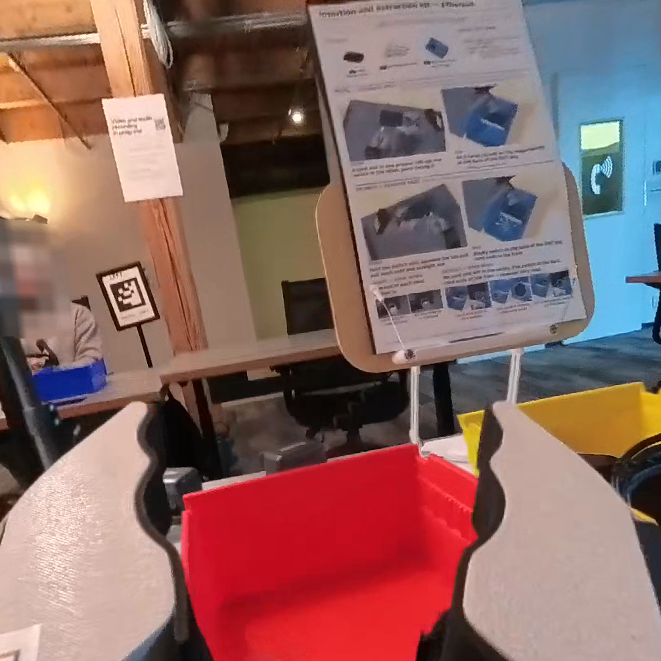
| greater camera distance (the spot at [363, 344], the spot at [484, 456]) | the spot at [363, 344] |
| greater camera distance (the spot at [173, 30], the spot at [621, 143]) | the spot at [621, 143] |
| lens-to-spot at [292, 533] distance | 43.7 centimetres |
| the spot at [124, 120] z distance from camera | 272.9 centimetres |
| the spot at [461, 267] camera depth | 68.2 centimetres |
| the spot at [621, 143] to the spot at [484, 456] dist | 615.1 centimetres |
